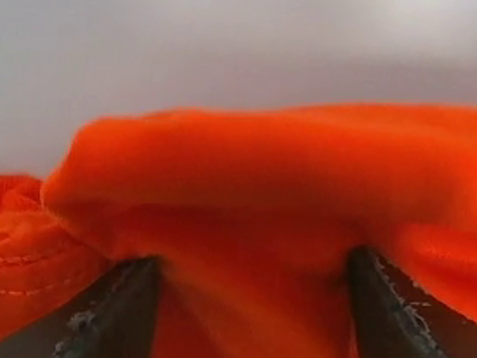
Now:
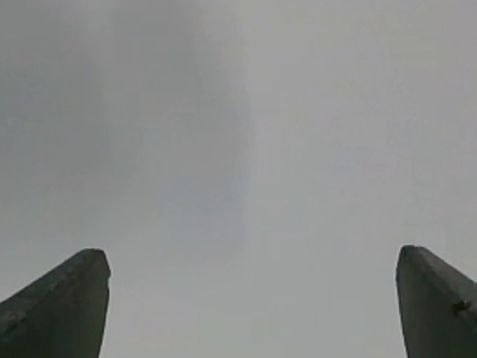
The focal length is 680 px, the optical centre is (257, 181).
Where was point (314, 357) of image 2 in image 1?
out of view
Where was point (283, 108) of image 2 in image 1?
out of view
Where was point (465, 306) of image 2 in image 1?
on the gripper
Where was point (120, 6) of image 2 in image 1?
out of view
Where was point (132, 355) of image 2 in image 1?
out of view
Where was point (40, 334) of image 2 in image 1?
on the gripper
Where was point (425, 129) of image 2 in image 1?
out of view
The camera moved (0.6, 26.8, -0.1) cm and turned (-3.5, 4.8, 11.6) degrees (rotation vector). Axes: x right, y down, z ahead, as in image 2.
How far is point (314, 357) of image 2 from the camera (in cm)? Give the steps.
Match in image 1: out of view, so can't triangulate
Depth: about 26.3 cm
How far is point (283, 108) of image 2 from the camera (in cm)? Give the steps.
Match in image 1: out of view, so can't triangulate
Depth: about 23.3 cm
